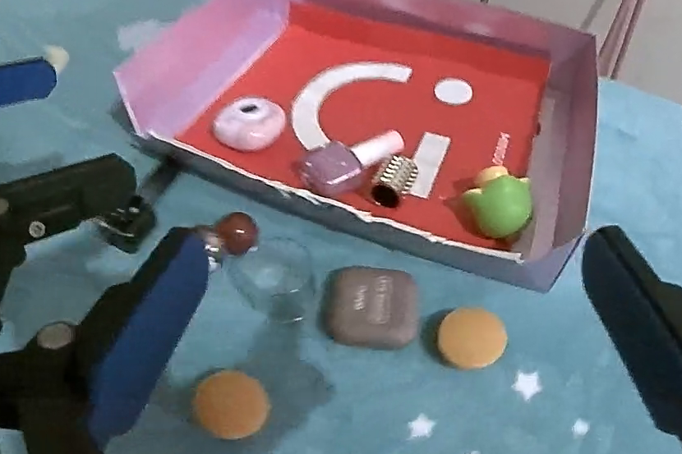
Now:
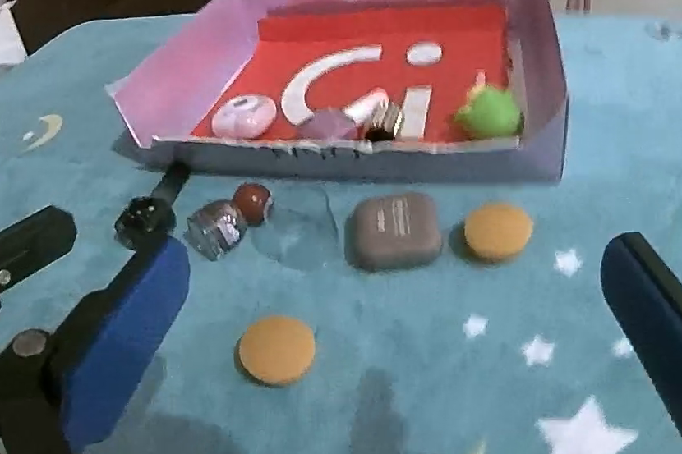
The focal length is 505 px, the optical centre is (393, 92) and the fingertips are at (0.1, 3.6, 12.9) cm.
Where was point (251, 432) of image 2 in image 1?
out of view
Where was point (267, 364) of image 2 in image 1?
[216, 414]
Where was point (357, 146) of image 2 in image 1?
[356, 211]
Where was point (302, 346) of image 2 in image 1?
[253, 406]
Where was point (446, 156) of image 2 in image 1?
[444, 246]
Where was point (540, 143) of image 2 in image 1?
[541, 262]
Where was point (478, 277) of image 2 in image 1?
[439, 377]
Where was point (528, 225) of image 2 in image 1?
[502, 341]
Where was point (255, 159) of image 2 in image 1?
[249, 184]
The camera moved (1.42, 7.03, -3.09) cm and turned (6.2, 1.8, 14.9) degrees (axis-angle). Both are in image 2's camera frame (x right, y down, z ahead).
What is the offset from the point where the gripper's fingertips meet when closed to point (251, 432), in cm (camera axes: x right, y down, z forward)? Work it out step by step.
In image 1: out of view, so can't triangulate
Depth by eye ≈ 18.9 cm
Right of the camera ≈ -6.6 cm
Down from the camera ≈ 15.8 cm
From the fingertips = (right, down, depth) - fingertips = (-6.6, 15.8, 18.9) - (0.1, 3.6, 12.9) = (-6.7, 12.2, 6.0) cm
Between the fingers? no
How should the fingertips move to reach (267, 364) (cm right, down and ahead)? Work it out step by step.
In image 1: (216, 414)
Lens distortion: too large to triangulate
Depth by eye ≈ 20.7 cm
Right of the camera ≈ -5.9 cm
Down from the camera ≈ 12.7 cm
From the fingertips = (right, down, depth) - fingertips = (-5.9, 12.7, 20.7) - (0.1, 3.6, 12.9) = (-6.0, 9.1, 7.8) cm
Between the fingers? no
